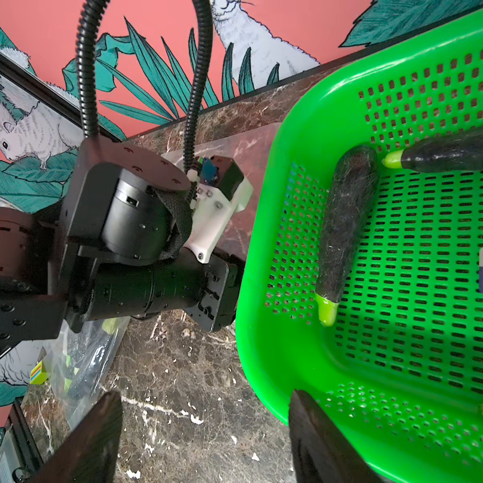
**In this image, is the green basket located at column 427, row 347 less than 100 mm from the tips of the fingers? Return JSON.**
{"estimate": false}

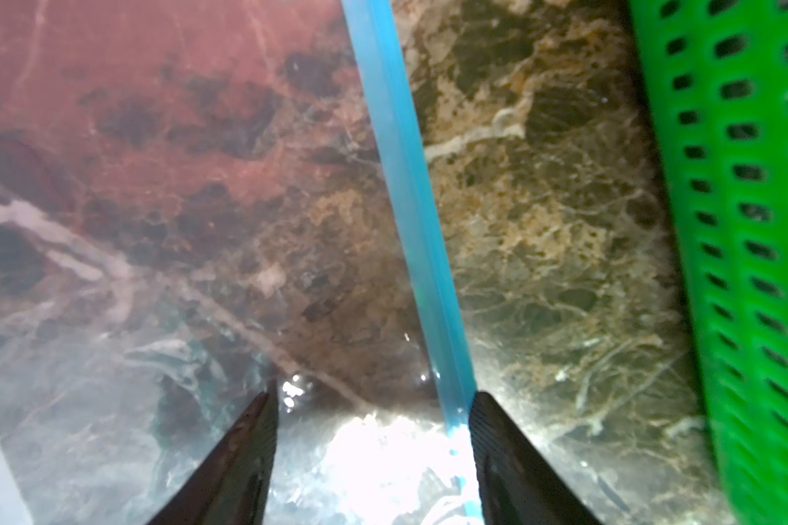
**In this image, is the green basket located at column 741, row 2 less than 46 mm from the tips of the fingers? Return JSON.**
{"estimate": false}

